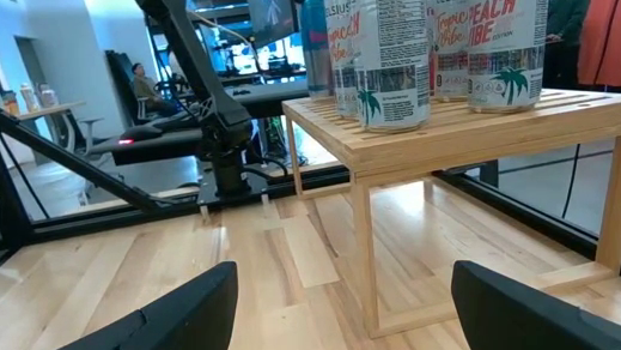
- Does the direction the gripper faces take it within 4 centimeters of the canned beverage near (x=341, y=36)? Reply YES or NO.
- NO
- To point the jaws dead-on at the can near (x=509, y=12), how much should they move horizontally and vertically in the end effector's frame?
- right by 13.5 centimeters, up by 9.1 centimeters
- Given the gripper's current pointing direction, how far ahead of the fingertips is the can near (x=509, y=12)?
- roughly 22.1 centimeters
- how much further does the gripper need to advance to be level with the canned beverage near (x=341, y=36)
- roughly 28.4 centimeters
